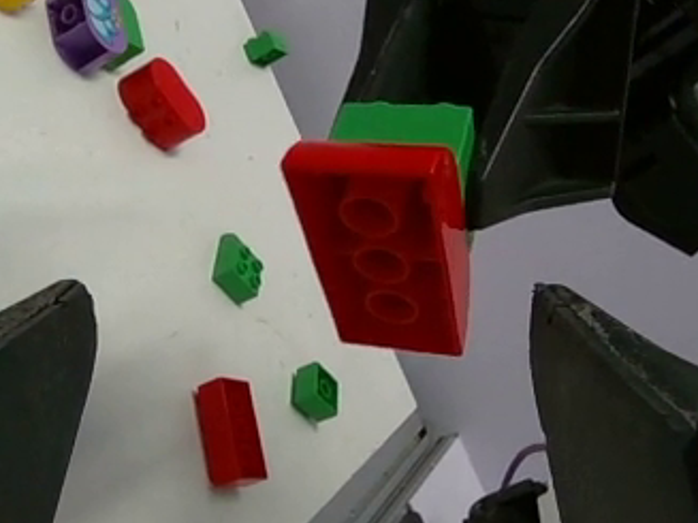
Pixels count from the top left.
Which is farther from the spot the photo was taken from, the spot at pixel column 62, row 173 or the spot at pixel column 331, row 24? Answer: the spot at pixel column 331, row 24
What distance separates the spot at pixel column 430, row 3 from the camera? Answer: 251 millimetres
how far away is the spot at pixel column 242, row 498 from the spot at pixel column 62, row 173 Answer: 232 millimetres
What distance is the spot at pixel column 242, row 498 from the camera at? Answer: 541 millimetres
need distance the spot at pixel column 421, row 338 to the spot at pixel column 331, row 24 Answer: 753 millimetres
